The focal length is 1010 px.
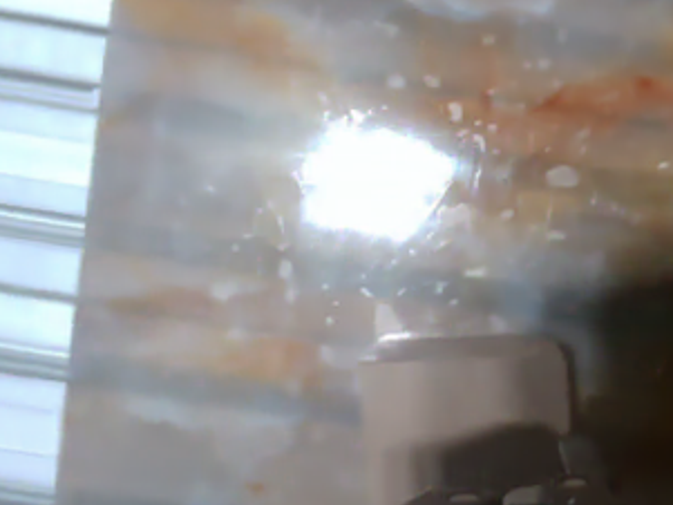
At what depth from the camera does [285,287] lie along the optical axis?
1.151ft

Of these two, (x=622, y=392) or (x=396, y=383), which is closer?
(x=396, y=383)

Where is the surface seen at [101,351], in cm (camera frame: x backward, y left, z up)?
(-35.8, 7.8, -3.3)

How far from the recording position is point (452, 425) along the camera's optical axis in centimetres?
28.2

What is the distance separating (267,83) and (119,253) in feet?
0.249

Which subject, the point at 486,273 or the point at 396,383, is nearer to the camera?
the point at 396,383

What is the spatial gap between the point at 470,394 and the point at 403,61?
12.4 cm

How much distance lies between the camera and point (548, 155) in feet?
1.114

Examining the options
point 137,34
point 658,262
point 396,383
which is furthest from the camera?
point 137,34

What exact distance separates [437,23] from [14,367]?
0.603 ft

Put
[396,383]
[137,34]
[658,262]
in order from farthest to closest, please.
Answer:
[137,34] > [658,262] > [396,383]

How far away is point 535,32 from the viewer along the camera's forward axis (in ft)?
1.116

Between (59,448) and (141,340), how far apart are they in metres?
0.045

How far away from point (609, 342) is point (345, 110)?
0.121m

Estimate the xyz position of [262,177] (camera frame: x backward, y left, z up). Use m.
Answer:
(-0.352, 0.025, 0.026)

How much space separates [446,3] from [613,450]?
164 mm

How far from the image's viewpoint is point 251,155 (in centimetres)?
35.2

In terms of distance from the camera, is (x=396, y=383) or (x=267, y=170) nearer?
(x=396, y=383)

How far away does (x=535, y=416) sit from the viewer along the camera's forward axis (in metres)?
0.280

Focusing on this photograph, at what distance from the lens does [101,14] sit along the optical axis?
35.8cm

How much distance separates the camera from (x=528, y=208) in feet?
1.117

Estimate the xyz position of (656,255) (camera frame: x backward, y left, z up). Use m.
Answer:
(-0.335, -0.109, -0.001)

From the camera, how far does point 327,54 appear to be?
349mm
